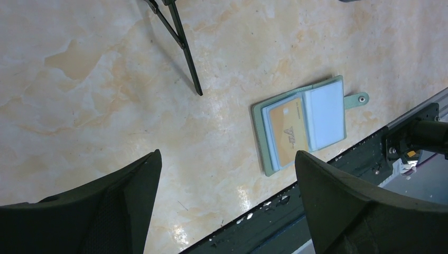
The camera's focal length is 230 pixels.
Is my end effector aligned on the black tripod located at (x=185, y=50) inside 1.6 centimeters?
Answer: no
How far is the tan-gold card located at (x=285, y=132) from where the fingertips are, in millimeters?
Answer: 180
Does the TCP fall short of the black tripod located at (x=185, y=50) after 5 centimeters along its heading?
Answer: yes
